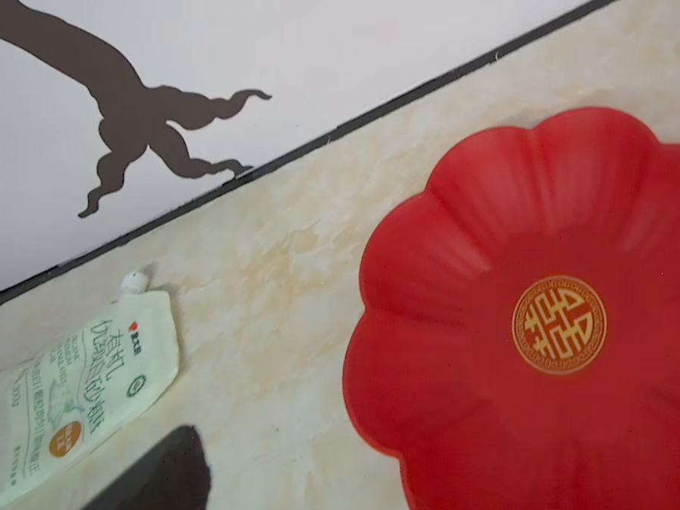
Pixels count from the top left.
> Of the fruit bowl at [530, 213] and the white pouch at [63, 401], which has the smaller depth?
Looks like the fruit bowl.
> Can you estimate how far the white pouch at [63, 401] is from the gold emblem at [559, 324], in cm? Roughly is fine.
About 42 cm apart.
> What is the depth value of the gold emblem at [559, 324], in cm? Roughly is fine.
The depth is 31 cm.
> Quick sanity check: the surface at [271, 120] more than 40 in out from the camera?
nope
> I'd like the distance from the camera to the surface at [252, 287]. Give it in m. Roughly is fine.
The camera is 0.48 m from the surface at [252, 287].
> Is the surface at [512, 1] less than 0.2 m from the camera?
nope
